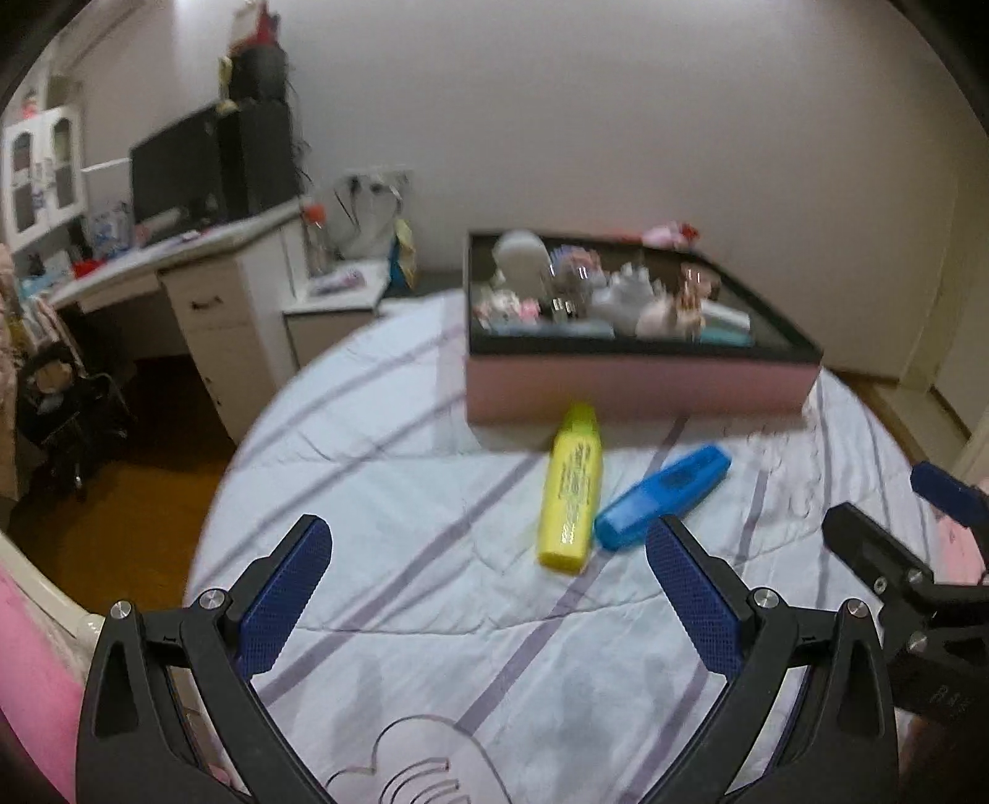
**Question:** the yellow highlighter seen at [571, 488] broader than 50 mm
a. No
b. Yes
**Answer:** a

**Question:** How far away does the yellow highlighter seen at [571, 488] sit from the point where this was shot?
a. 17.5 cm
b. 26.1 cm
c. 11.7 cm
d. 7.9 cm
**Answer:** a

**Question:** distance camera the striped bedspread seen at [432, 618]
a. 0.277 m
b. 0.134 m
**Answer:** b

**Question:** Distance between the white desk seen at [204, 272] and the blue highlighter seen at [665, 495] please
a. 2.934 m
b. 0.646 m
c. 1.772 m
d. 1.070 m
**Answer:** d

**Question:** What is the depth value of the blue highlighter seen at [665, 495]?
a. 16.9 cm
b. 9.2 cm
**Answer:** a

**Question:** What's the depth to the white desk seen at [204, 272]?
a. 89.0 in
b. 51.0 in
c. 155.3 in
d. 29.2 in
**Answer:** d

